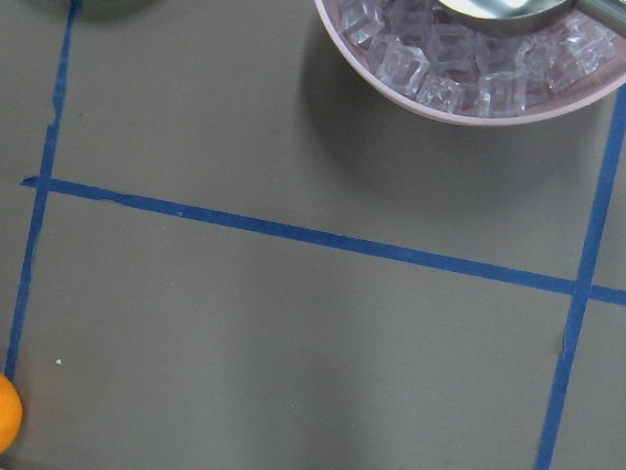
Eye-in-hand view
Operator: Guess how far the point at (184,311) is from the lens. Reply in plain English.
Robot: Estimated at 383 mm.
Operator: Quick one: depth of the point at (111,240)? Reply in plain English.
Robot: Approximately 389 mm.
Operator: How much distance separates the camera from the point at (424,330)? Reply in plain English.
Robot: 363 mm.
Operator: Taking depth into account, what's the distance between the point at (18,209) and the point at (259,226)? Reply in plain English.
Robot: 193 mm or so.
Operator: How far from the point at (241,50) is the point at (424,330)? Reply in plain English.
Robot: approx 242 mm
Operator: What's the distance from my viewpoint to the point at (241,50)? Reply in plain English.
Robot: Its depth is about 377 mm.
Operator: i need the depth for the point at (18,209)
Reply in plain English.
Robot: 398 mm.
